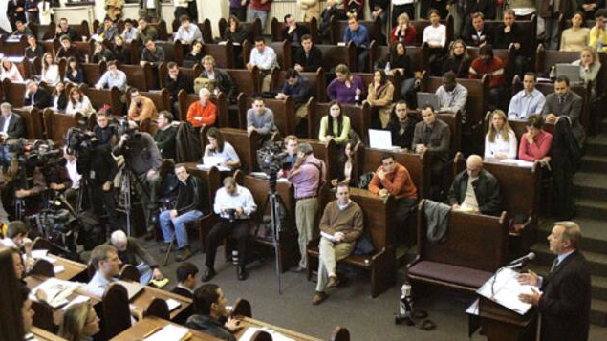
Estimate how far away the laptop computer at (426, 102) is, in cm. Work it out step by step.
Opposite edges: (416, 101), (438, 101)
Actual size ≈ 23.5 cm
Apparent size = 438 − 416 = 22 px
Focal length ≈ 710 px
Distance from the camera = focal length × actual size / apparent size = 710 × 23.5 / 22 = 758.4 cm
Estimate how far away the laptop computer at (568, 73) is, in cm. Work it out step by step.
Opposite edges: (555, 73), (581, 73)
Actual size ≈ 26.6 cm
Apparent size = 581 − 555 = 26 px
Distance from the camera = focal length × actual size / apparent size = 710 × 26.6 / 26 = 726.4 cm
